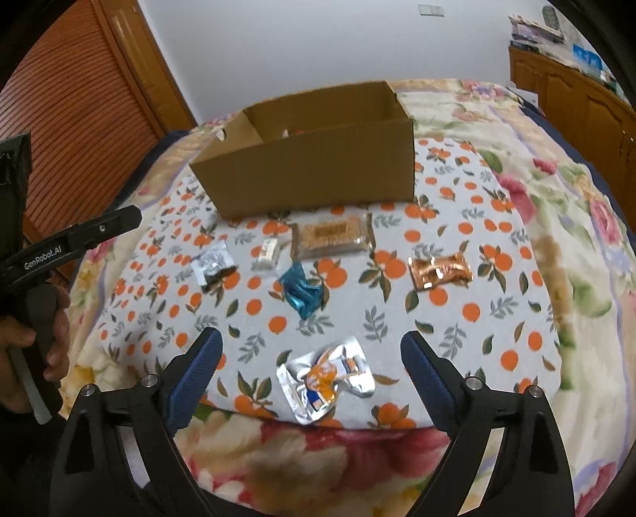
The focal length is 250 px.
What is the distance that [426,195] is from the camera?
31.9cm

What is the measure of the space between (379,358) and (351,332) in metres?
0.039

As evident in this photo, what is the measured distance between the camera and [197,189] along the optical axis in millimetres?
522

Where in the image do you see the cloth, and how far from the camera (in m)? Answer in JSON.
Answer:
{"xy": [477, 302], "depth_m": 0.210}

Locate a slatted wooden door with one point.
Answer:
(79, 100)

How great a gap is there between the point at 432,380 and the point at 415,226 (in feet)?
0.814

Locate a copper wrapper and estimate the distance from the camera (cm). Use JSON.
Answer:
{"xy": [439, 273], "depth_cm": 23.2}

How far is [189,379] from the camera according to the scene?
0.076m

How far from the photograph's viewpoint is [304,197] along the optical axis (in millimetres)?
341

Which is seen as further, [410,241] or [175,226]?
[175,226]

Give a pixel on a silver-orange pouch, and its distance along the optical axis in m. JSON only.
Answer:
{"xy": [328, 376], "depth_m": 0.198}

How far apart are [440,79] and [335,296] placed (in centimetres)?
101.5

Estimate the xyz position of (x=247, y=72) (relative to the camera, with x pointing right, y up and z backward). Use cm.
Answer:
(-47.6, 141.7, -135.7)

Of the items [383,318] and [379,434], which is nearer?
[379,434]

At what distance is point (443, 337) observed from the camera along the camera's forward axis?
0.663 ft

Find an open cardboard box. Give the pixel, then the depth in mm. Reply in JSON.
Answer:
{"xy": [318, 175], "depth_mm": 305}

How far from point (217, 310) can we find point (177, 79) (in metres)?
2.118

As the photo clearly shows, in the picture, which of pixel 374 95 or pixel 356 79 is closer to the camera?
pixel 374 95

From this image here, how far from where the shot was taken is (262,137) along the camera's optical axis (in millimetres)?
494

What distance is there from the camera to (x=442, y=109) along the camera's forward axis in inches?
21.75

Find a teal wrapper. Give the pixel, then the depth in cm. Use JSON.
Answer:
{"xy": [302, 294], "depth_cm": 25.5}

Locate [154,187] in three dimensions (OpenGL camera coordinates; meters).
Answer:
(-0.456, 0.221, -0.582)

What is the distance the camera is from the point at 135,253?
43.6cm
